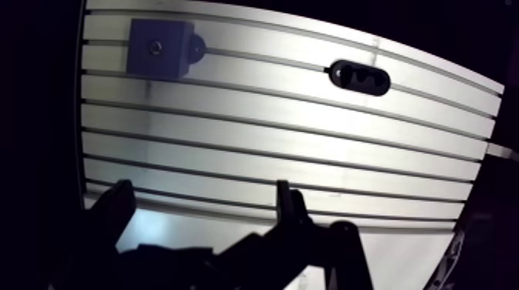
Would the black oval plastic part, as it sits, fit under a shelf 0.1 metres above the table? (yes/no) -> Yes
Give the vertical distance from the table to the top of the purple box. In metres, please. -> 0.073
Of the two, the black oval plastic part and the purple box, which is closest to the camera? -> purple box
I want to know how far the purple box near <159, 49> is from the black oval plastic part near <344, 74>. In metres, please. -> 0.267
